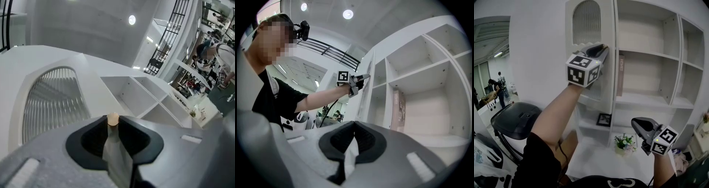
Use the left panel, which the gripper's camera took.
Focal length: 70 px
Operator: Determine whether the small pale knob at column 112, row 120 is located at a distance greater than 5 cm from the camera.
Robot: Yes
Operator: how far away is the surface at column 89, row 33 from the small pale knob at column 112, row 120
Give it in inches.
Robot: Approx. 185.6 in
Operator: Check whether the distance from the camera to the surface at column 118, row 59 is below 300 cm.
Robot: No
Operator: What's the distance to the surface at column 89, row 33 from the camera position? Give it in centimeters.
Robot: Approx. 302.7 cm
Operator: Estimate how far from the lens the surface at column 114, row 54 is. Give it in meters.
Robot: Approx. 4.717 m
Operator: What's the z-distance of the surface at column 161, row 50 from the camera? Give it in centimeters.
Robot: Approx. 359.5 cm
